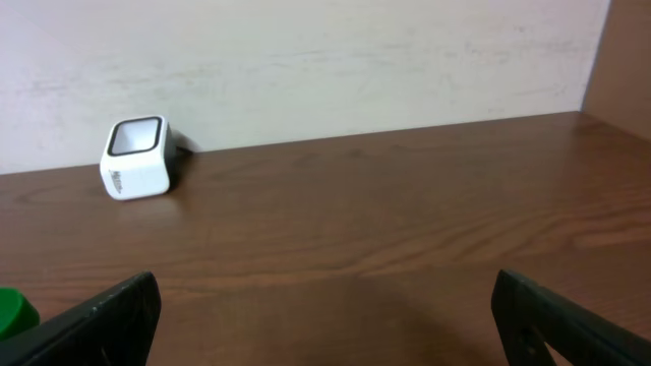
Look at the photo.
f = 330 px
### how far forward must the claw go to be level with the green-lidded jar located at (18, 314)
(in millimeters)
Roughly 105 millimetres

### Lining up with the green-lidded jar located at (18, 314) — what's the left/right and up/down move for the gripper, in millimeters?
Left by 224 millimetres, down by 118 millimetres

